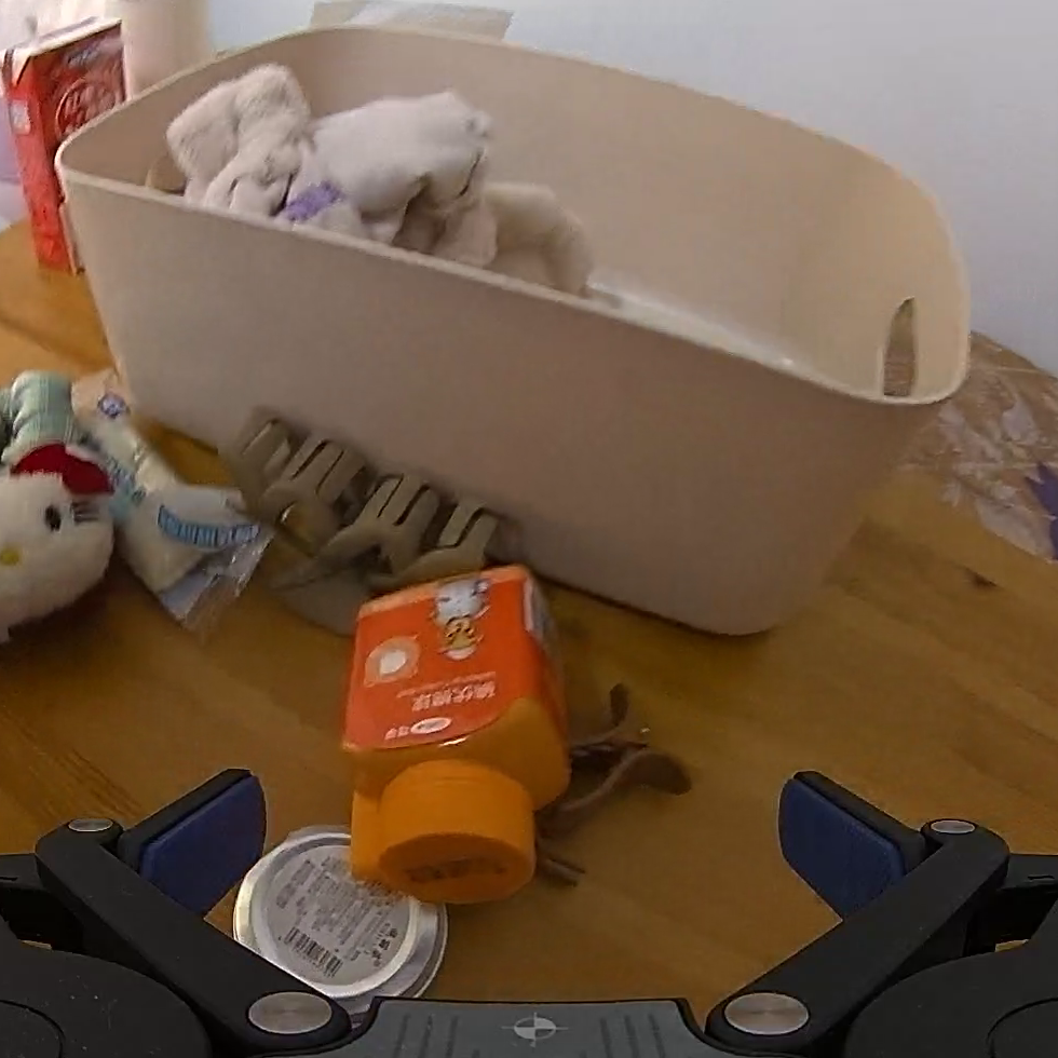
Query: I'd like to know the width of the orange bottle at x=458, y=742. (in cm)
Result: Close to 5.2 cm.
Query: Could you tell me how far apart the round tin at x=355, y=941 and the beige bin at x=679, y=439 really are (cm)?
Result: approx 14.6 cm
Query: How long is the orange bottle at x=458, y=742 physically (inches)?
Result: About 3.3 in, I think.
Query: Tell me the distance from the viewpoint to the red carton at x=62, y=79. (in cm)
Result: Around 28.1 cm.
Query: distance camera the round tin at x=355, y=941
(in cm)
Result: 18.0 cm or so.
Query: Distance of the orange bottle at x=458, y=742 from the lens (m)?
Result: 0.179 m.
